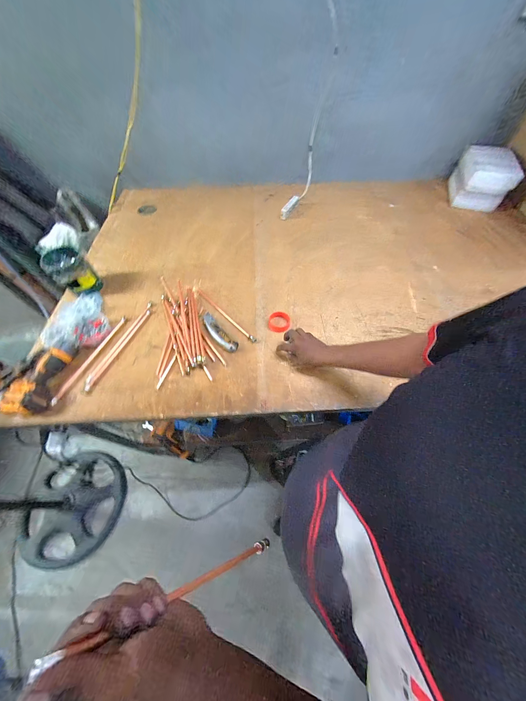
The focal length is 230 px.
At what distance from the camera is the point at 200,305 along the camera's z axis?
760mm

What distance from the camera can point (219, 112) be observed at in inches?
41.00

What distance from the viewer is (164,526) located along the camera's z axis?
3.605ft

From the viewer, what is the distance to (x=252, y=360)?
26.13 inches

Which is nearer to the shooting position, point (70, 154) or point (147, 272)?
point (147, 272)

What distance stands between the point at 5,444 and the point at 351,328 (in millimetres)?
1783

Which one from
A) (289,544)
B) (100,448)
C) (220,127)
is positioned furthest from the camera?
(100,448)

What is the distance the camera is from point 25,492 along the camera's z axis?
1.144m

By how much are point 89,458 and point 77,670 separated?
54.18 inches

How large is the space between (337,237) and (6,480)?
195.4 centimetres

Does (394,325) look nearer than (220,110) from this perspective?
Yes

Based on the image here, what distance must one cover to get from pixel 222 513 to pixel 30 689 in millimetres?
1143

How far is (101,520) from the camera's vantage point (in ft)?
3.655

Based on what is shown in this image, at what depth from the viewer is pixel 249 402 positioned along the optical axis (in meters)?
0.597

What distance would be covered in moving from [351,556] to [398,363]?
0.356 meters

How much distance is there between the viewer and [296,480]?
0.429 m

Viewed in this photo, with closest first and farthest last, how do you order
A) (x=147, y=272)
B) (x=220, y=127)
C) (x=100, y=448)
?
(x=147, y=272) → (x=220, y=127) → (x=100, y=448)

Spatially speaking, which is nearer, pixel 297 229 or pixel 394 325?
pixel 394 325

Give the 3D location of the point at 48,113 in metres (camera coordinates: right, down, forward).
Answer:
(-0.833, -0.918, 0.893)

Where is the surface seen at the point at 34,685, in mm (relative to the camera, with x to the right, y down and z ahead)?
(-147, 215, 148)

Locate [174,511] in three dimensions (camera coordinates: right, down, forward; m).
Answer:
(-0.434, 0.789, 1.131)

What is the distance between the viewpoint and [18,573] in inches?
39.32

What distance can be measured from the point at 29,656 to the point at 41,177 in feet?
6.418
